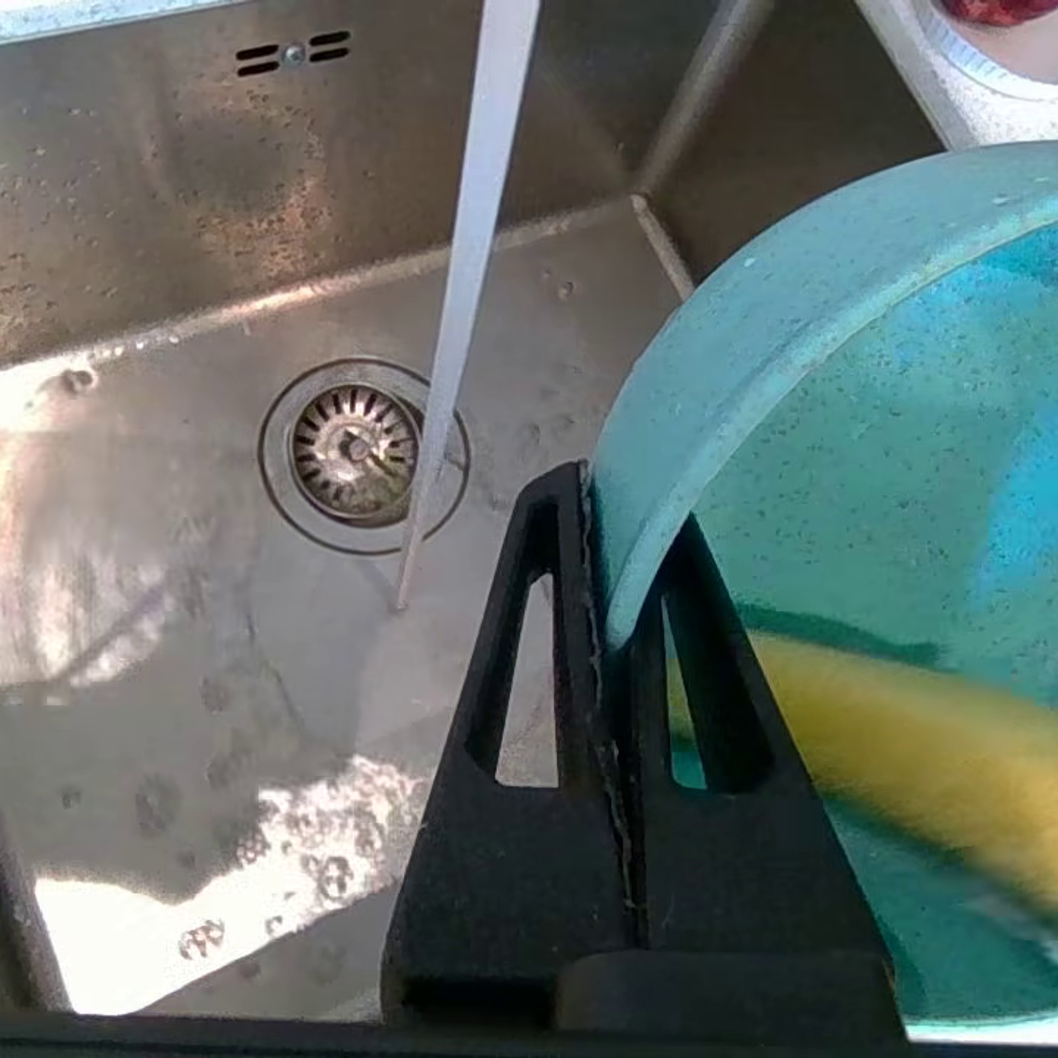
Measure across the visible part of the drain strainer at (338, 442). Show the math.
Real size ≈ 10.6 cm
Endpoints: (324, 544), (351, 359)
Apparent size = √((351 - 324)² + (544 - 359)²) = 187 px
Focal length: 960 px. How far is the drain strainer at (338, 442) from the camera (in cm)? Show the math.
Distance = focal length · real size / apparent size = 960 · 10.6 / 187 = 54.4 cm
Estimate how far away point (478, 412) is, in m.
0.557
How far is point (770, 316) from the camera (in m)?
0.101
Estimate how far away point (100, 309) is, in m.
0.468
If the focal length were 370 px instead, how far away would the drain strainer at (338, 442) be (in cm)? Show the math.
Distance = focal length · real size / apparent size = 370 · 10.6 / 187 = 21.0 cm
